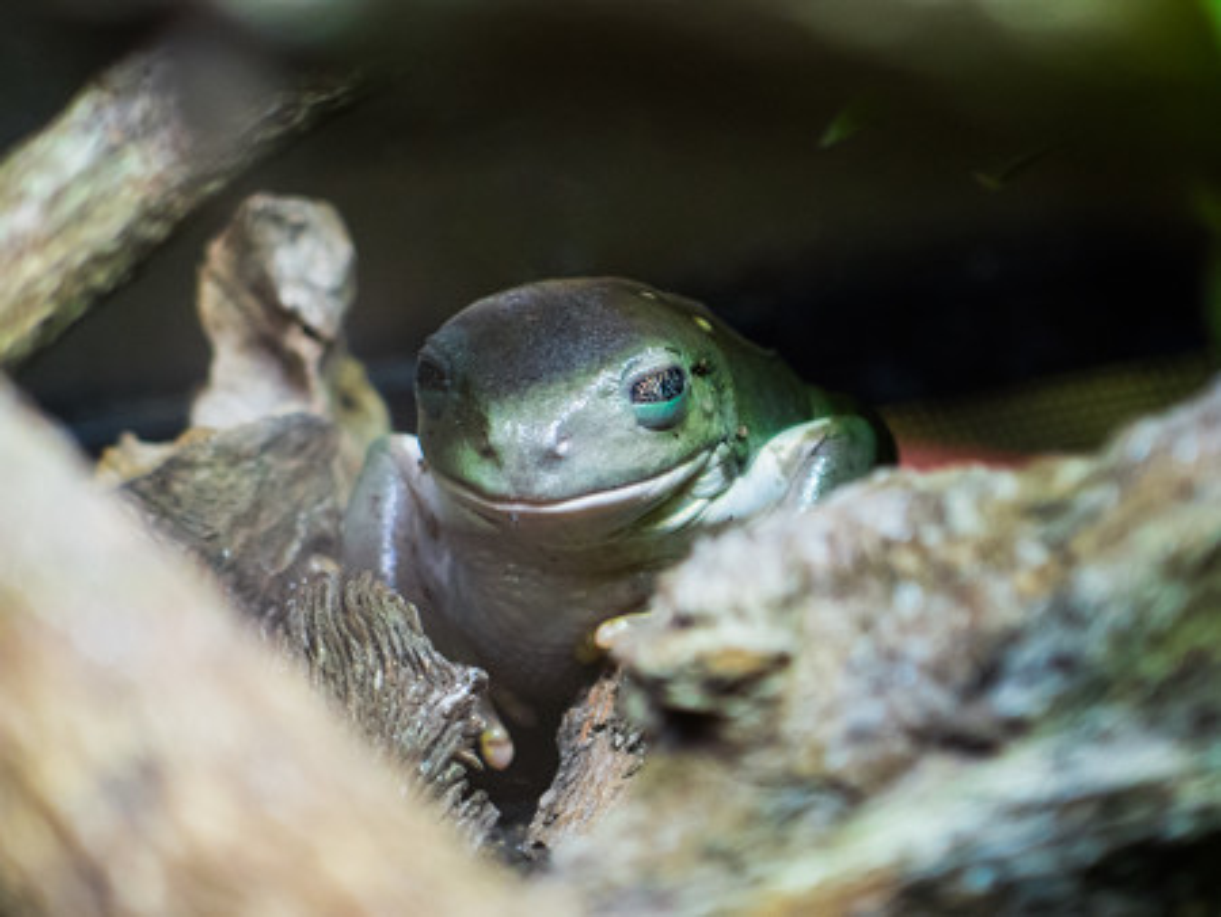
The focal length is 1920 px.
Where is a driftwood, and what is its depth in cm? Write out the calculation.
Pixel: (299, 495)
Endpoints: (218, 240), (473, 842)
Size in the image = sqrt((473 - 218)^2 + (842 - 240)^2) = 654 px
Actual size: about 6.8 cm
Depth = focal length * actual size / size in the image = 1920 * 6.8 / 654 = 20.0 cm
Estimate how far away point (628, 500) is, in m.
0.173
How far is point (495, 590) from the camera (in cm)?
18.0
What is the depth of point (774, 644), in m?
0.122
